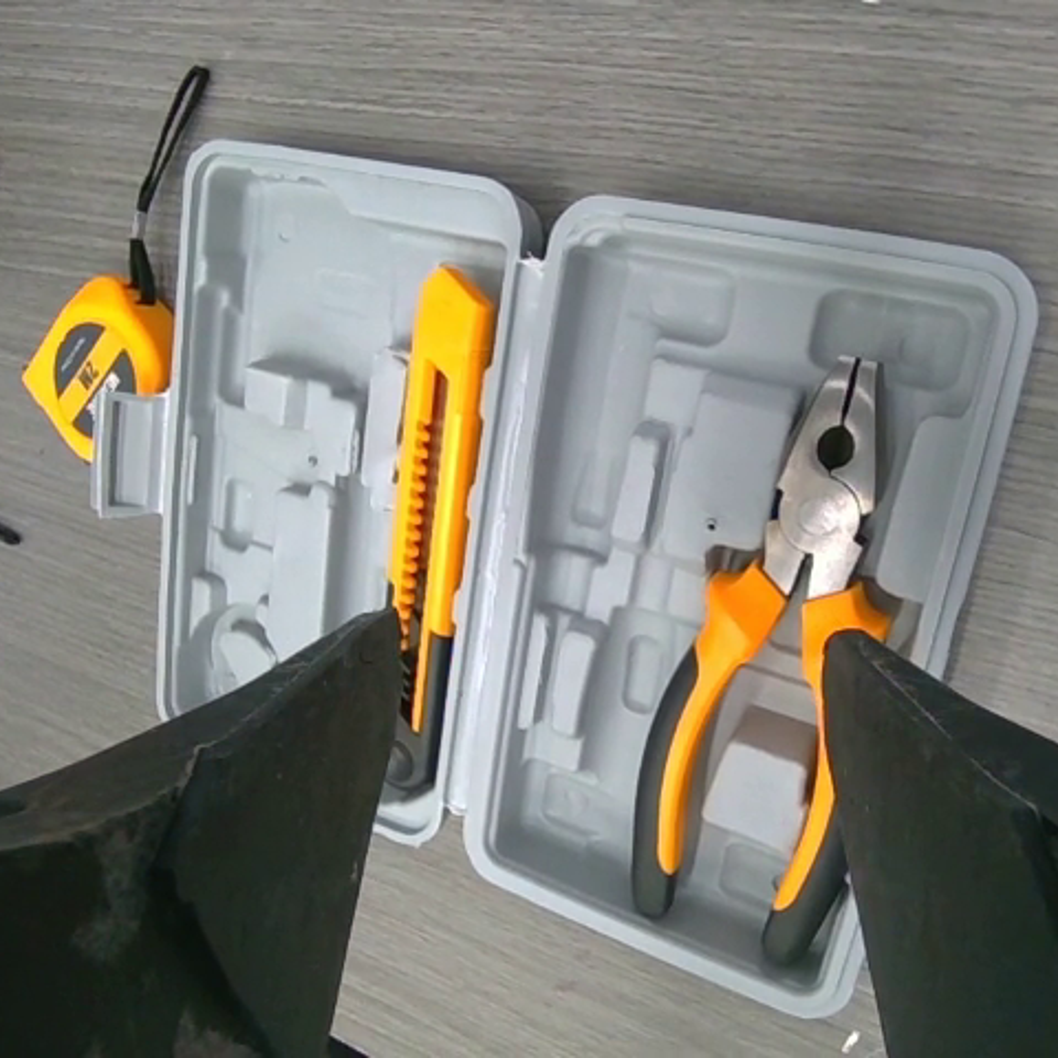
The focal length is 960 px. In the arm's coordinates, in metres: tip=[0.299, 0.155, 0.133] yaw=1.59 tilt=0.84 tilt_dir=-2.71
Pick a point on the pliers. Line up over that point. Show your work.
Pliers: pixel (805, 560)
Where the gripper would land: (776, 551)
Offset right in the picture ≈ 0.006 m
Offset up in the picture ≈ -0.002 m
Picture right, in the arm's axes = (cos(yaw), sin(yaw)) = (cos(1.59), sin(1.59)) = (-0.019, 1.000)
Picture up, in the arm's axes = (-sin(yaw), cos(yaw)) = (-1.000, -0.019)
Move = offset right × picture right + offset up × picture up = 0.006 × (-0.019, 1.000) + (-0.002) × (-1.000, -0.019) = (0.002, 0.006) m
Target = tip + move = (0.299, 0.155) + (0.002, 0.006) = (0.301, 0.161) m
Distance to move = √(0.002² + 0.006²) = 0.006 m
Lined up to begin with (within 0.02 m)? 0.006 < 0.02, so yes
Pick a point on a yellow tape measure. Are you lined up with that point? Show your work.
Yellow tape measure: pixel (104, 351)
Where the gripper would land: (776, 551)
Offset right in the picture ≈ -0.236 m
Offset up in the picture ≈ 0.054 m
Picture right, in the arm's axes = (cos(yaw), sin(yaw)) = (cos(1.59), sin(1.59)) = (-0.019, 1.000)
Picture up, in the arm's axes = (-sin(yaw), cos(yaw)) = (-1.000, -0.019)
Move = offset right × picture right + offset up × picture up = -0.236 × (-0.019, 1.000) + 0.054 × (-1.000, -0.019) = (-0.050, -0.237) m
Target = tip + move = (0.299, 0.155) + (-0.050, -0.237) = (0.249, -0.082) m
Distance to move = √((-0.050)² + (-0.237)²) = 0.242 m
Lined up (within 0.02 m)? 0.242 ≥ 0.02, so no
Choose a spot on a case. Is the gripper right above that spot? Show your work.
Case: pixel (682, 314)
Where the gripper would land: (776, 551)
Offset right in the picture ≈ -0.031 m
Offset up in the picture ≈ 0.060 m
Picture right, in the arm's axes = (cos(yaw), sin(yaw)) = (cos(1.59), sin(1.59)) = (-0.019, 1.000)
Picture up, in the arm's axes = (-sin(yaw), cos(yaw)) = (-1.000, -0.019)
Move = offset right × picture right + offset up × picture up = -0.031 × (-0.019, 1.000) + 0.060 × (-1.000, -0.019) = (-0.059, -0.032) m
Target = tip + move = (0.299, 0.155) + (-0.059, -0.032) = (0.240, 0.123) m
Distance to move = √((-0.059)² + (-0.032)²) = 0.067 m
Lined up (within 0.02 m)? 0.067 ≥ 0.02, so no
